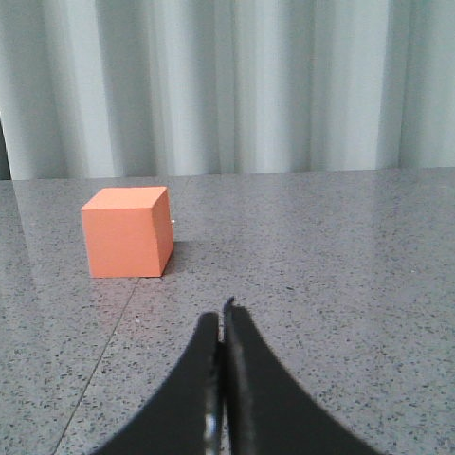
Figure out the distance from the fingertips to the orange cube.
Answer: 27.7 centimetres
